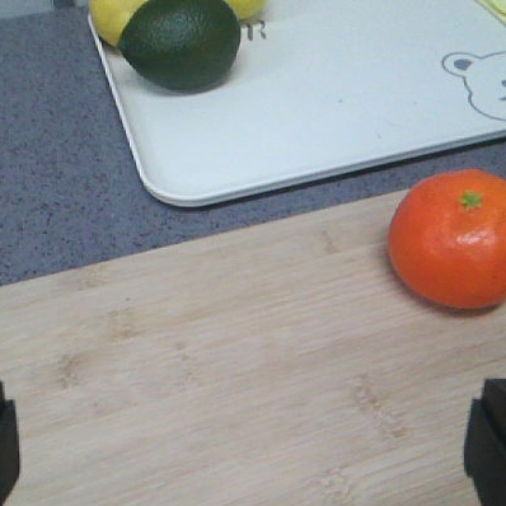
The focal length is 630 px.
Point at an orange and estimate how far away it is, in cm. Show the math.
Position in the image: (464, 228)
Edges: (432, 301), (494, 175)
Apparent size = √((494 − 432)² + (301 − 175)²) = 140 px
True size ≈ 6.9 cm
Distance = focal length × true size ÷ apparent size = 630 × 6.9 ÷ 140 = 31.1 cm
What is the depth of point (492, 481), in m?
0.110
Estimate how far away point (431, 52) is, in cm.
50.5
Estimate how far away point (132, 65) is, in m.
0.451
